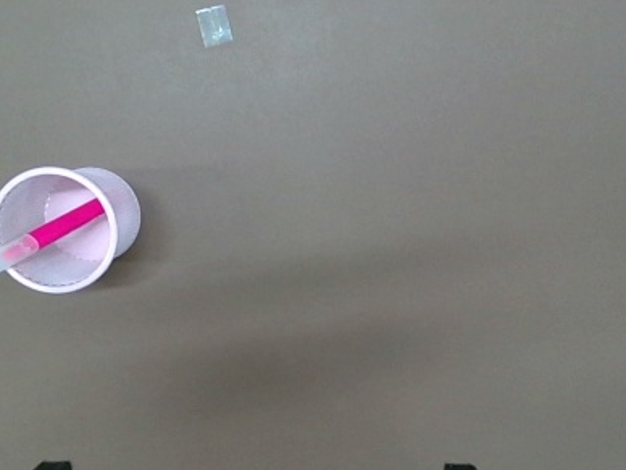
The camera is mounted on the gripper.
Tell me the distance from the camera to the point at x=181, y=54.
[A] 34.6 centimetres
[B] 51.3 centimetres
[B] 51.3 centimetres
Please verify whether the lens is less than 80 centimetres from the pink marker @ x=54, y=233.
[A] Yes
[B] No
[A] Yes
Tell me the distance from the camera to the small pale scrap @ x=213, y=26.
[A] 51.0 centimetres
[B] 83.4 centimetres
[A] 51.0 centimetres
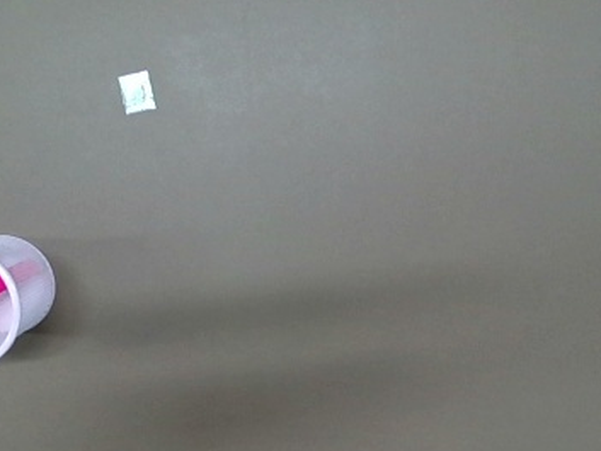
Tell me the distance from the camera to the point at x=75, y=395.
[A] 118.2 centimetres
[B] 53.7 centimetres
[B] 53.7 centimetres
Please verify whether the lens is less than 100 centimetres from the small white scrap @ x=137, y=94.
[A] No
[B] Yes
[B] Yes
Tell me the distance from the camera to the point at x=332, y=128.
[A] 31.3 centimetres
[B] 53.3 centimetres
[B] 53.3 centimetres
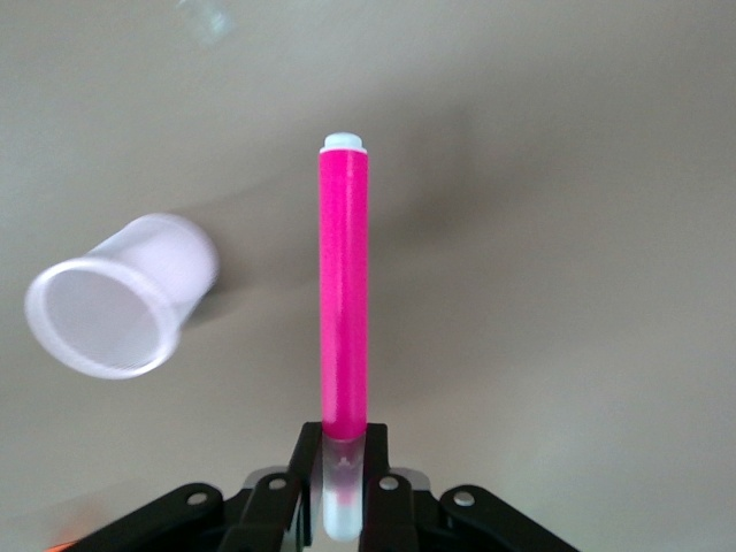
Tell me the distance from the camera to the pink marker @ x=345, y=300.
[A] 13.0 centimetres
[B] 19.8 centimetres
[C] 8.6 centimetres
[A] 13.0 centimetres
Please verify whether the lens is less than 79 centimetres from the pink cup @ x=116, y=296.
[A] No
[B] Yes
[B] Yes
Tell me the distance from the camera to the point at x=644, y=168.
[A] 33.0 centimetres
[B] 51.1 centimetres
[A] 33.0 centimetres
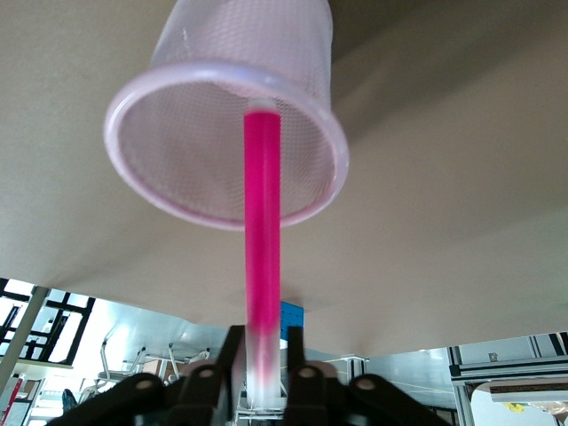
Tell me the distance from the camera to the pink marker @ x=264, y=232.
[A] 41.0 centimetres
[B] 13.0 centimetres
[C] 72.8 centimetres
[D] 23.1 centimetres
[B] 13.0 centimetres
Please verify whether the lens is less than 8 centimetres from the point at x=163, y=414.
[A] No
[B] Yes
[A] No
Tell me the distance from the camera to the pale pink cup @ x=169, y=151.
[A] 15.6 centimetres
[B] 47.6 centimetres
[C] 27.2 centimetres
[A] 15.6 centimetres
